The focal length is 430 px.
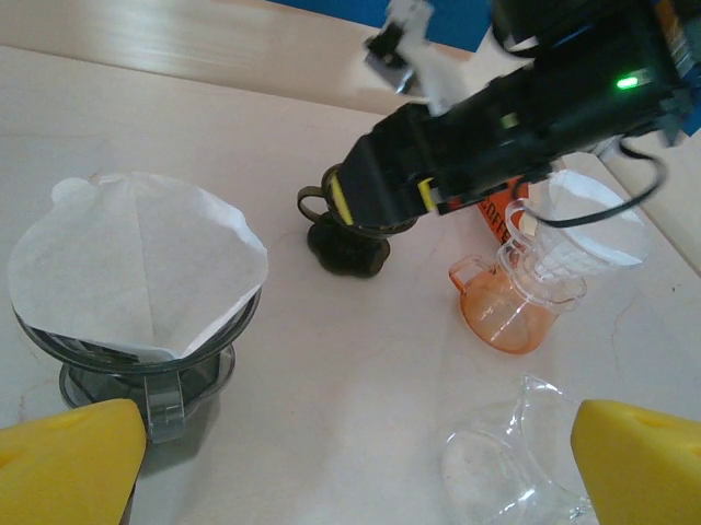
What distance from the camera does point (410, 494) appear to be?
13.50 inches

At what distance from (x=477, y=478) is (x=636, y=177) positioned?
0.77 metres

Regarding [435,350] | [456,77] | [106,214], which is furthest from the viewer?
[435,350]

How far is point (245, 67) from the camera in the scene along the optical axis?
630 millimetres

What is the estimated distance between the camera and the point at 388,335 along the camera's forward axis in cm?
43.8

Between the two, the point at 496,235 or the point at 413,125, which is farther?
the point at 496,235

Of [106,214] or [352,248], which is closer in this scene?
[106,214]

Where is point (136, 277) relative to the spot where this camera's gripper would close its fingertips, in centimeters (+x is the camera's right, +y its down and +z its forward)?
(-10.8, -2.7, 11.8)

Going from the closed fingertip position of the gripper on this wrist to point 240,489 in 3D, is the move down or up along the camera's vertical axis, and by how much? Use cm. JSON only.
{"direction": "down", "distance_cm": 13.0}

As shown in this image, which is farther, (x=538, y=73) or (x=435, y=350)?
(x=435, y=350)

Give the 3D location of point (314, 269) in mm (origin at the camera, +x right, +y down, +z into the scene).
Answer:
(-39, 8, 463)

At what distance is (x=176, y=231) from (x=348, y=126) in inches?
19.55

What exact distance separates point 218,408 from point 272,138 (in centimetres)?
37.9

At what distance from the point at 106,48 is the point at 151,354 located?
56.3cm

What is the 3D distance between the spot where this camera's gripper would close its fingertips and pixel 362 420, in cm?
29.6

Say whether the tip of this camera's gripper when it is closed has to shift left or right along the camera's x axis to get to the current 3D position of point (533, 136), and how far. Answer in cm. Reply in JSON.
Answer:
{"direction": "right", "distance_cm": 9.4}

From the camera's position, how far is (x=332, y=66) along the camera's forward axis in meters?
0.66

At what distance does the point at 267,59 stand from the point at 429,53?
435mm

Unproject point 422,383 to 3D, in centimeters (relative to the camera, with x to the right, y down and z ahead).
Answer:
(6.8, 11.7, 41.3)

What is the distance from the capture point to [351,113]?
697 mm

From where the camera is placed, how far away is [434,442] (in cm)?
37.8

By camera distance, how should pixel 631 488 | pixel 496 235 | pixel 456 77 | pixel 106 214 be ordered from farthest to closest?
pixel 496 235
pixel 456 77
pixel 106 214
pixel 631 488

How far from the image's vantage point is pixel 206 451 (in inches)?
12.51

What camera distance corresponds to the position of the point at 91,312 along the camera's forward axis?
7.44 inches

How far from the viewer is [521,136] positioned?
0.23m

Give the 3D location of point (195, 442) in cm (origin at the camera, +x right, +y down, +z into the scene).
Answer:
(-11.6, 13.5, 31.9)

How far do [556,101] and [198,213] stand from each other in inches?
7.48
